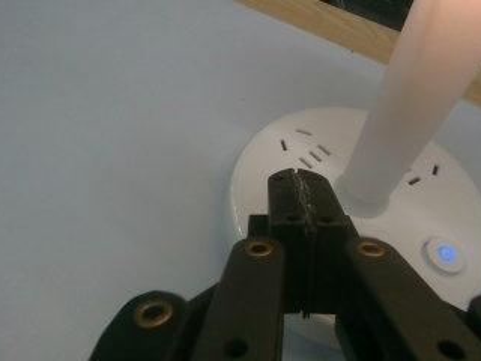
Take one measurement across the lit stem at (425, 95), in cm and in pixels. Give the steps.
Real size ≈ 2.1 cm
Endpoints: (386, 68), (449, 113)
Size in pixels = √((449 - 386)² + (113 - 68)²) = 77 px
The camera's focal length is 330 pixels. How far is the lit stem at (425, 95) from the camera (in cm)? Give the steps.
Distance = focal length × real size / size in pixels = 330 × 2.1 / 77 = 9.0 cm
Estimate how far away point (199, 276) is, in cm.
14.6
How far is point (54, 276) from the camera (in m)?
0.141
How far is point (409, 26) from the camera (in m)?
0.082
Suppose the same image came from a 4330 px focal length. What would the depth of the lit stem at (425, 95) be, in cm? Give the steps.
Distance = focal length × real size / size in pixels = 4330 × 2.1 / 77 = 118.1 cm
